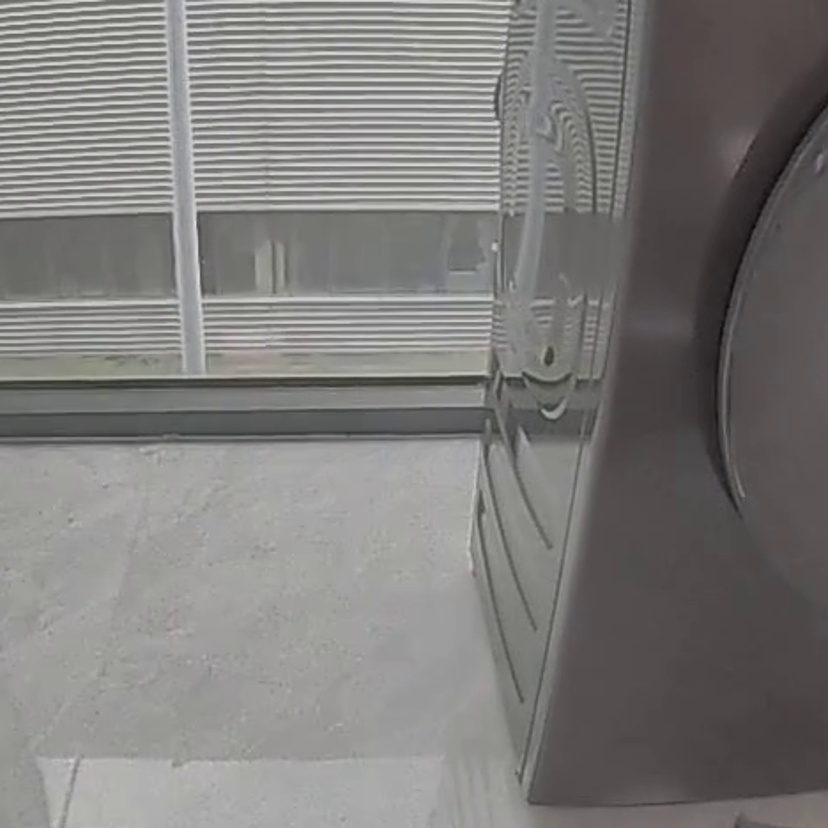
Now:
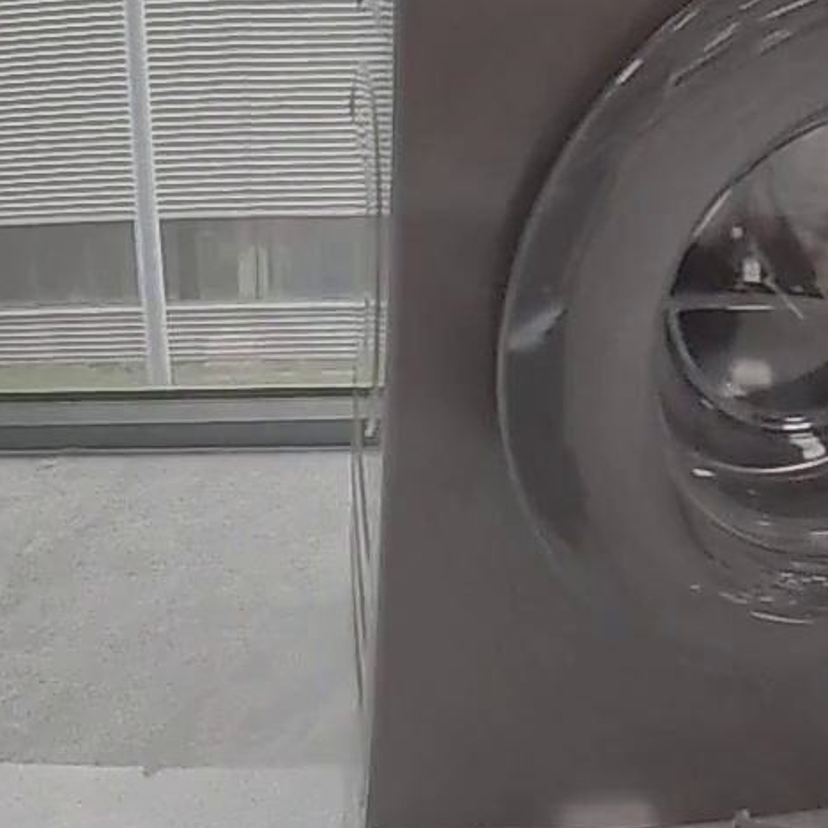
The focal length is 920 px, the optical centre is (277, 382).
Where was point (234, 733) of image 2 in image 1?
[378, 714]
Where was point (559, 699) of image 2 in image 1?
[723, 671]
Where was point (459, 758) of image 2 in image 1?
[622, 730]
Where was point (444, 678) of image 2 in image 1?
[622, 652]
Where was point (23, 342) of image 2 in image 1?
[120, 330]
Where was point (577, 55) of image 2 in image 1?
[800, 67]
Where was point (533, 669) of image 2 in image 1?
[703, 642]
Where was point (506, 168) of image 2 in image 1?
[732, 169]
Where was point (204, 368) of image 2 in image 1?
[301, 357]
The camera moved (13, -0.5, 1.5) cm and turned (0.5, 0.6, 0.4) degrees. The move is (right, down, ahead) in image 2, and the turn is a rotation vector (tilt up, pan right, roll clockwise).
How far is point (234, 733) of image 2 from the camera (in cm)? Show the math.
Match in image 1: (378, 714)
Lens distortion: too large to triangulate
Depth by eye ≈ 83.6 cm
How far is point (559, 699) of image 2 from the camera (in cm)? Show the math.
Match in image 1: (723, 671)
Lens distortion: too large to triangulate
Depth by eye ≈ 63.0 cm
